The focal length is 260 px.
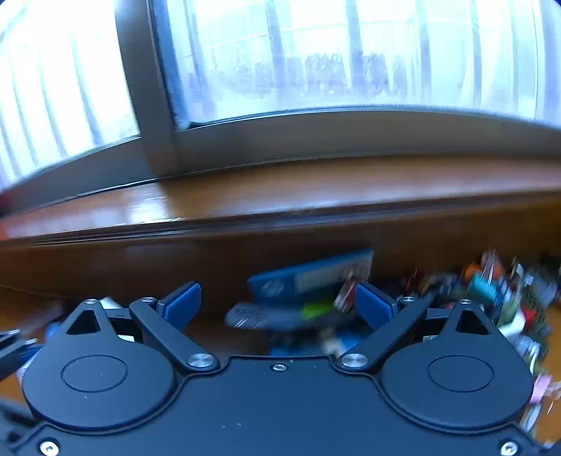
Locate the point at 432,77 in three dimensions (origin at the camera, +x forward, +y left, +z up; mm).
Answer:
(211, -164, 152)

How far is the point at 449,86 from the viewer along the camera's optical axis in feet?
0.70

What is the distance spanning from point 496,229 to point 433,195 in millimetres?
73

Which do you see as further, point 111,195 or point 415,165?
point 111,195

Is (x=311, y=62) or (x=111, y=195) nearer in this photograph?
(x=311, y=62)

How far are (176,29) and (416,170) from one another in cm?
26.5

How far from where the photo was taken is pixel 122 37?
0.17 m

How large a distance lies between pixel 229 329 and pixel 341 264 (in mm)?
109

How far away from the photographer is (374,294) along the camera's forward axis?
0.10 meters

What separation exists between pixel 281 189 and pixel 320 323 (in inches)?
4.18

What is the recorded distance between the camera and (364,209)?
174mm

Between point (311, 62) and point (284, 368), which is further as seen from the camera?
point (311, 62)

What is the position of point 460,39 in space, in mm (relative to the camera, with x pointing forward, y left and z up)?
(181, -203, 201)

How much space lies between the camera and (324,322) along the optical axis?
179 millimetres

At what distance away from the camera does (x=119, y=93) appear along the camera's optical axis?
12.20 inches

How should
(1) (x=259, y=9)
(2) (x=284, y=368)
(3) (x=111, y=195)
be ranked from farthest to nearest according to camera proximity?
(3) (x=111, y=195) > (1) (x=259, y=9) > (2) (x=284, y=368)

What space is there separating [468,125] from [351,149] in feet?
0.46

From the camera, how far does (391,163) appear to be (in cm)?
22.4

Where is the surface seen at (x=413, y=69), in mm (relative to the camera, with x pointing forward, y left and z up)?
(210, -139, 155)

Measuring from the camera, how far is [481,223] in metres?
0.16

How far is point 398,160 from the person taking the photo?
0.760 ft

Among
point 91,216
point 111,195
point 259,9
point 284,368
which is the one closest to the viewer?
point 284,368

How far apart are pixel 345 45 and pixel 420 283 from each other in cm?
22.5
